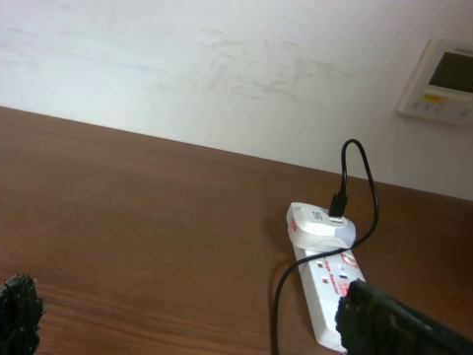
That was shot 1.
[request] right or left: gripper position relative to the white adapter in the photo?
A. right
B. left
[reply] B
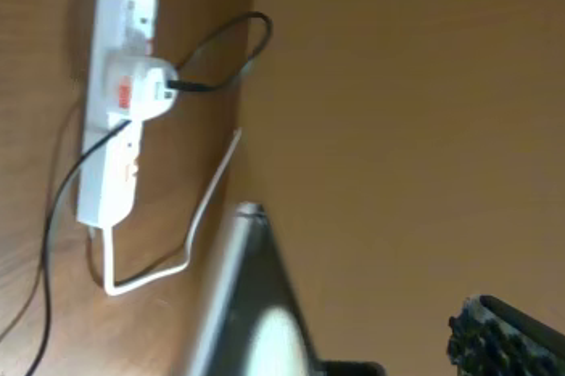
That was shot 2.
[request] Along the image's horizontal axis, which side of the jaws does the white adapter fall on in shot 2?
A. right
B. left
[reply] B
